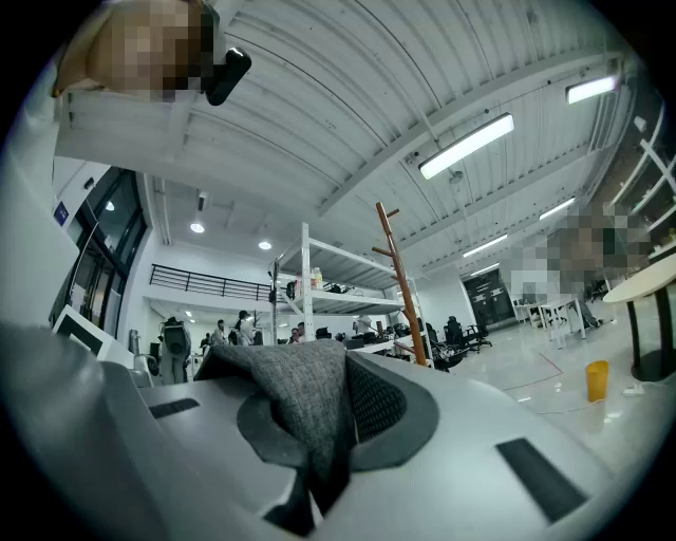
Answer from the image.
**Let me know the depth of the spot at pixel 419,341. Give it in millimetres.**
497 millimetres

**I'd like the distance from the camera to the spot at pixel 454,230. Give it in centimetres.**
304.6 centimetres

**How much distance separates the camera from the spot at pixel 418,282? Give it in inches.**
218.4 inches

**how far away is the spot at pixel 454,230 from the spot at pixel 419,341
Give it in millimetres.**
3602 millimetres

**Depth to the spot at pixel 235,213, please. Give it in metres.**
3.278 metres

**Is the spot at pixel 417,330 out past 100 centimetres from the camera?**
no

